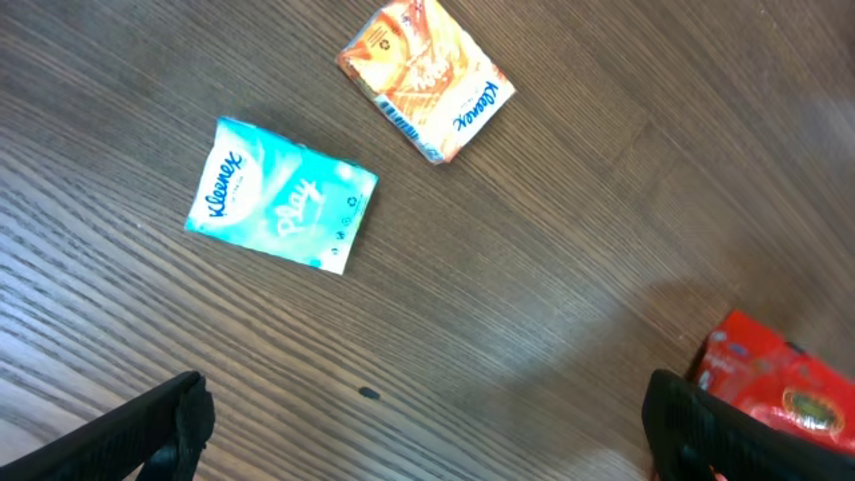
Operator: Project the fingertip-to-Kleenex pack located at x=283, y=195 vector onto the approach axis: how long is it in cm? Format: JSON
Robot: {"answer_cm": 11.0}
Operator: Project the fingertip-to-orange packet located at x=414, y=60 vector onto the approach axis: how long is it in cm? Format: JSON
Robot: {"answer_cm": 14.8}
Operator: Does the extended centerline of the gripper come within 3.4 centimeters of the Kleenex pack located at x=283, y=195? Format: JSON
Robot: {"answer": false}
